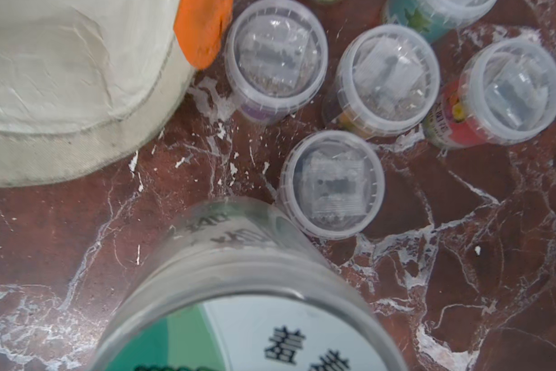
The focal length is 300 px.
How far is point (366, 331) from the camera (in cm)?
6.2
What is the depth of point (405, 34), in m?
0.211
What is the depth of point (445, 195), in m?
0.282
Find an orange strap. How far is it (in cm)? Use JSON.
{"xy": [203, 19], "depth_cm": 14.4}
